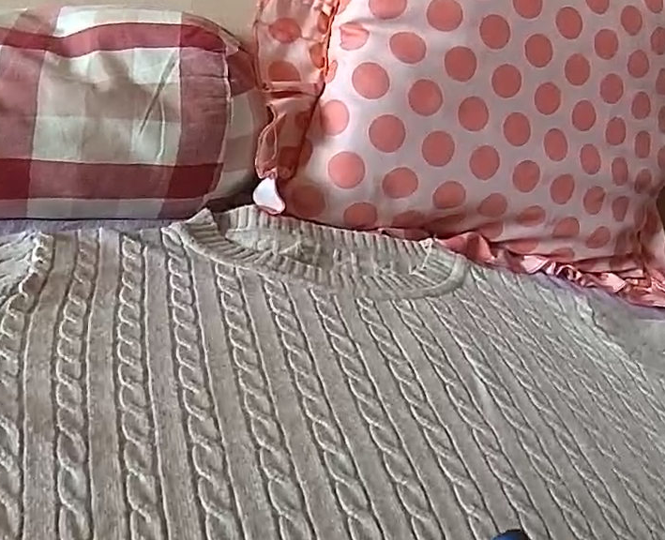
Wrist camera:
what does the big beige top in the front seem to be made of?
it looks like it's made of knitted yarn.
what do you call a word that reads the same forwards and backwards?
a palindrome
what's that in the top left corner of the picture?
it's a pillow with a red and white checked pattern.
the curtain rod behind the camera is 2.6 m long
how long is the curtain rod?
2.6 m
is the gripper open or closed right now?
you can't tell, since no gripper fingers are clearly in view.
What depth would a depth sensor at the camera report for the spot at pixel (194, 237)? [m] Number only.
0.391
Is the spot at pixel (68, 8) farther from the camera than the spot at pixel (612, 91)? (Y/N)
N
How far away does the pink polka-dot pillow at (495, 40) sit from the point where this was shot? [m] Number only.
0.429
